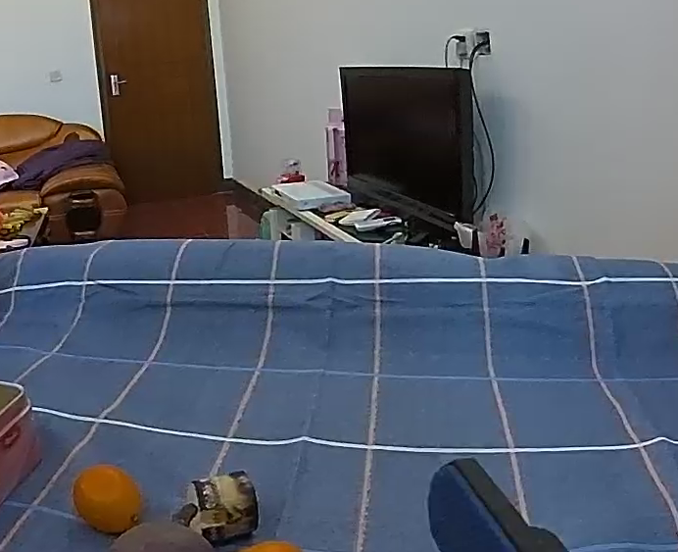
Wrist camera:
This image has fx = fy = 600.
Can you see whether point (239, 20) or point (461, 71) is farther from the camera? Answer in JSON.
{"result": "point (239, 20)"}
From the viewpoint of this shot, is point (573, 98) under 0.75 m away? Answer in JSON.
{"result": false}
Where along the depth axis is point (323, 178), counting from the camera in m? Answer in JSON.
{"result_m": 3.00}
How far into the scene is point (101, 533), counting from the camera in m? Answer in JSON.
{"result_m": 0.27}
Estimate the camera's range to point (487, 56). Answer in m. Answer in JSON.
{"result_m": 1.71}
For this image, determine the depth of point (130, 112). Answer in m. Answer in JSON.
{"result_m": 4.16}
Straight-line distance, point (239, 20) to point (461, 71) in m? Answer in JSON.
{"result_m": 2.68}
